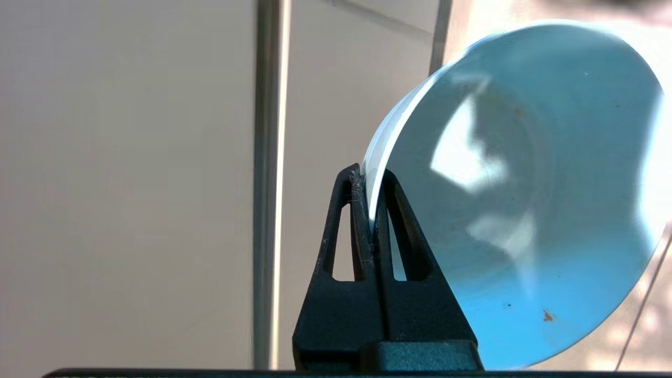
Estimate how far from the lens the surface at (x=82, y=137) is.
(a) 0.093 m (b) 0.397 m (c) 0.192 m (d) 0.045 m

(c)

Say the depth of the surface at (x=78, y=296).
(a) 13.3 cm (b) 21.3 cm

(b)

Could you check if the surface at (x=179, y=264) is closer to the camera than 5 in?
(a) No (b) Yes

(a)

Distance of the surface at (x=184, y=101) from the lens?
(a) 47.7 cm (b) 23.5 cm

(b)

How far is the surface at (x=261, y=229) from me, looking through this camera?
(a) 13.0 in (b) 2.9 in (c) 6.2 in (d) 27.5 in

(a)

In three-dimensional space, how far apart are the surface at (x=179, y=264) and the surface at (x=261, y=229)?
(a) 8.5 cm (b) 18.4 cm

(a)

